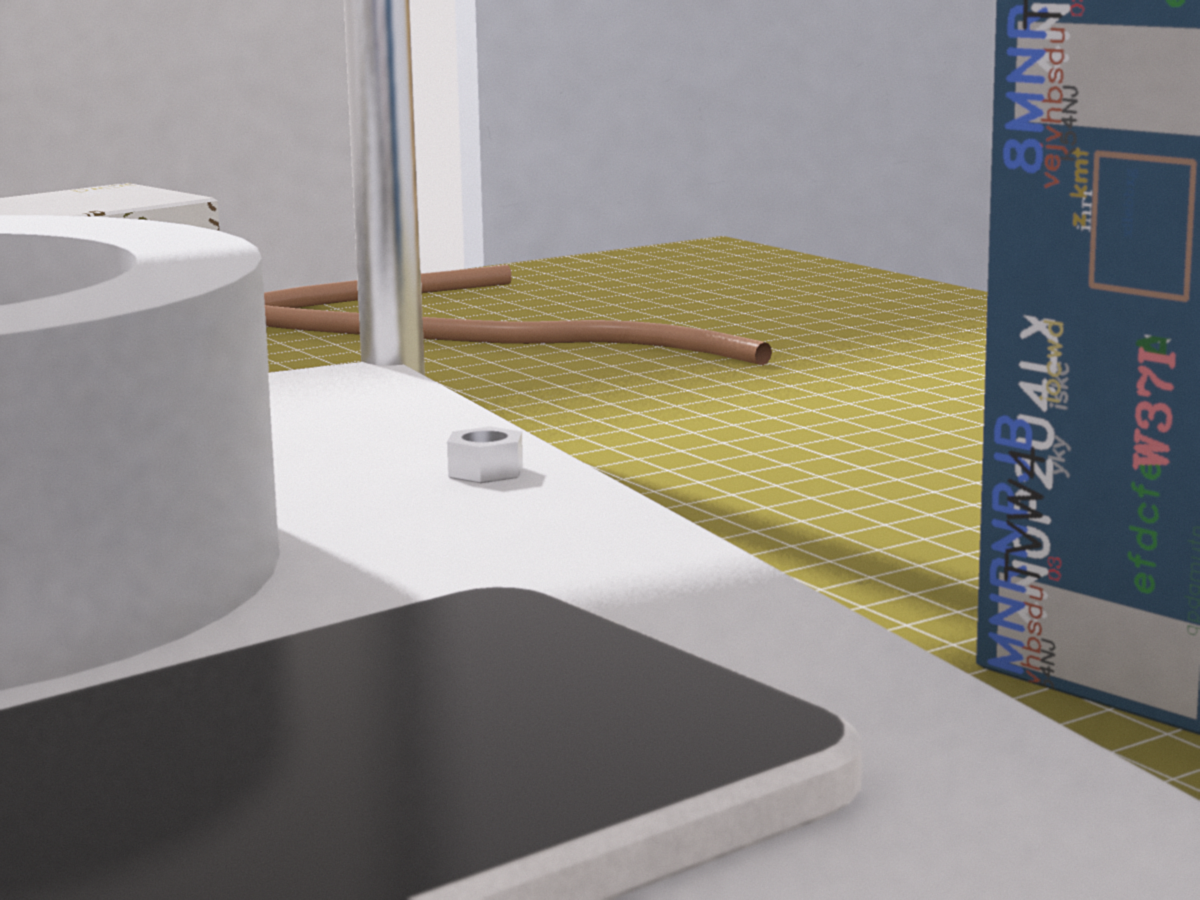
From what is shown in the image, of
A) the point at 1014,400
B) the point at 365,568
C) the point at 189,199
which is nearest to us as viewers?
the point at 1014,400

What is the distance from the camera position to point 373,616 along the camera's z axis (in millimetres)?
282

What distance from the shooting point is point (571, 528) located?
347 mm

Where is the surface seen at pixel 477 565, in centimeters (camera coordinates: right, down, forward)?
(-1.9, 1.8, 32.9)

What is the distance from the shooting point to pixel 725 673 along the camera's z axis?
0.259 m

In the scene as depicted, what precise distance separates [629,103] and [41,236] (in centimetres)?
130.1

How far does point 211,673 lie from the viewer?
263 millimetres

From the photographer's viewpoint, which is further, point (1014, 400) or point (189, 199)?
point (189, 199)

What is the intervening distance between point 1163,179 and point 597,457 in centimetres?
18.3

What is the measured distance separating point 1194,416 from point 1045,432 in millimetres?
25

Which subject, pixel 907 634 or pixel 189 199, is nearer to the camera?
pixel 907 634

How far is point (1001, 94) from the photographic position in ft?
0.977

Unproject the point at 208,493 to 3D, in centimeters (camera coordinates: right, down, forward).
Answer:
(-5.6, 0.6, 30.1)

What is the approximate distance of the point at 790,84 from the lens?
5.596 feet

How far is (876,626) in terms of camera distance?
0.299 metres

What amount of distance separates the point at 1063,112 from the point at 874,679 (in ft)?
0.272

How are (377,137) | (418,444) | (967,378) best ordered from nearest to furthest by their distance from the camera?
(418,444) < (377,137) < (967,378)

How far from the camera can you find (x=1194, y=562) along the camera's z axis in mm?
289

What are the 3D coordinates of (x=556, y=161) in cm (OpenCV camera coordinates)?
(-3.3, -22.0, 160.0)

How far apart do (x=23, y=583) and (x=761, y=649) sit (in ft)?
0.329

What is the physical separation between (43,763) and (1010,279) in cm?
15.1

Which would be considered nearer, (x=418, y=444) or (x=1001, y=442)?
(x=1001, y=442)

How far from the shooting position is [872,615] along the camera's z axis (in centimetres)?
34.5
